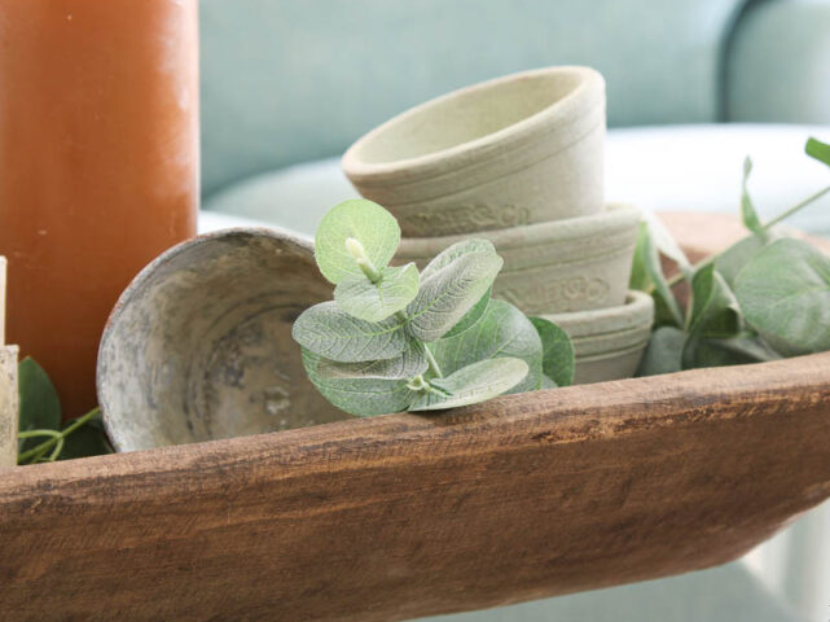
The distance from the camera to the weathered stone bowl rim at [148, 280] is 61.4 cm.
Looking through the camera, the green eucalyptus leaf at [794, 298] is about 68.9 cm away.
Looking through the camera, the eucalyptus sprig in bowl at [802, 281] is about 69.3 cm away.
